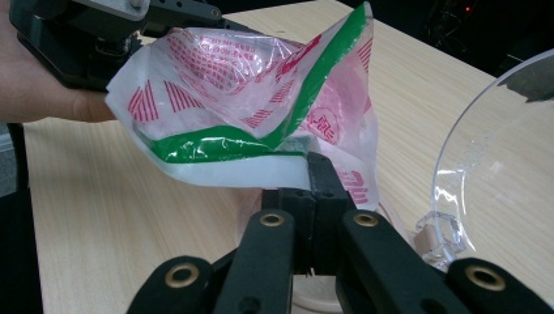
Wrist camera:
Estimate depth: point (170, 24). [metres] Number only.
0.179
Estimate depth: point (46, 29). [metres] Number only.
0.132
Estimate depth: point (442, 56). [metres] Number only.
0.476
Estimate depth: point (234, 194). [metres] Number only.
0.252
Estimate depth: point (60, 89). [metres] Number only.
0.154
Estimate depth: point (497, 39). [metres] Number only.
1.390
